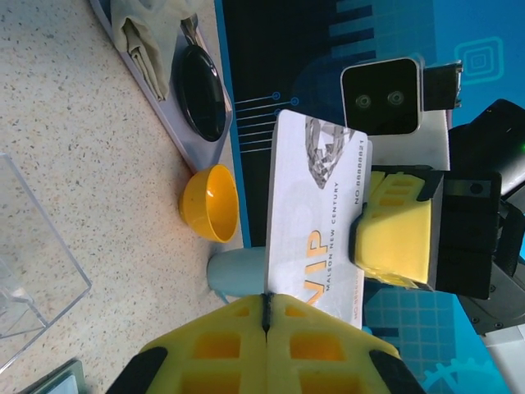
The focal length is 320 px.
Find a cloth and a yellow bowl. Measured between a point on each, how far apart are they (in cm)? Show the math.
Cloth: at (146, 25), depth ≈ 32.5 cm
Yellow bowl: at (214, 197), depth ≈ 48.7 cm
Offset in the image plane ≈ 18.3 cm
Depth offset = 48.7 - 32.5 = 16.2 cm
Straight-line distance = √(offset in the image plane² + depth offset²) = √(18.3² + 16.2²) = 24.4 cm
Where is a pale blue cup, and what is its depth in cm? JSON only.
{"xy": [235, 271], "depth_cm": 48.9}
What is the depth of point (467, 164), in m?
0.226
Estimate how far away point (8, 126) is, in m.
0.236
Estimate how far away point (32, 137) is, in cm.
25.3
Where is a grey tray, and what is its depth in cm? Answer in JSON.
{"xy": [201, 153], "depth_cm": 51.4}
